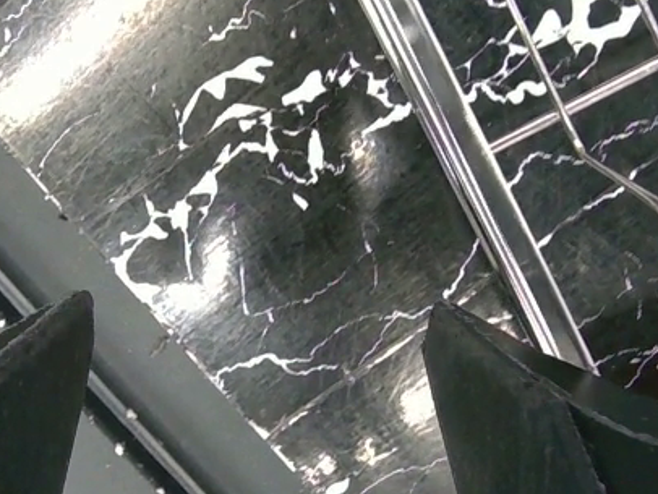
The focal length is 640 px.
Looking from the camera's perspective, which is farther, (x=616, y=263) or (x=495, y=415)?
(x=616, y=263)

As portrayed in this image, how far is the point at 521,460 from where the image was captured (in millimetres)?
98

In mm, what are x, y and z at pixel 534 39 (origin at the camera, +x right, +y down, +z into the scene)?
(62, -64, 200)

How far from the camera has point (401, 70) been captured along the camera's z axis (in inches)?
7.89

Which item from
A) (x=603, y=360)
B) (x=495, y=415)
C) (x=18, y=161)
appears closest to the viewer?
(x=495, y=415)

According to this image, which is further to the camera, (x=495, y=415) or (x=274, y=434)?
(x=274, y=434)

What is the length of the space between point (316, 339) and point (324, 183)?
54 millimetres

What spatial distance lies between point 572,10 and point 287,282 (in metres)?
0.12

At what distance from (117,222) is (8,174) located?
0.04 meters

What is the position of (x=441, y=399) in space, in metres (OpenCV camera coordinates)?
(0.024, 0.033, 0.141)

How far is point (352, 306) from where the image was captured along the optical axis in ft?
0.71

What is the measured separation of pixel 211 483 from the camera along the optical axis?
0.23 meters

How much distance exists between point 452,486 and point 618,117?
0.14m

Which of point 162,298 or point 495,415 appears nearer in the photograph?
point 495,415

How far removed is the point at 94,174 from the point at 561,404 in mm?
164

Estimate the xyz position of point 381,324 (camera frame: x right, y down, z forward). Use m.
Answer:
(0.017, 0.026, 0.220)

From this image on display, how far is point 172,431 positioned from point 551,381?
16.6 centimetres

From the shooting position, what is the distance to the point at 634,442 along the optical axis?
0.07 m

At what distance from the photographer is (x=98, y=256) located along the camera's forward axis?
212mm

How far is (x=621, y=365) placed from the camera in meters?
0.23

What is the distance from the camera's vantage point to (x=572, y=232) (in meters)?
0.21

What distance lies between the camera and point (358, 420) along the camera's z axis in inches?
8.96

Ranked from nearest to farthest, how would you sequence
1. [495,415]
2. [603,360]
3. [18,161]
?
[495,415]
[18,161]
[603,360]
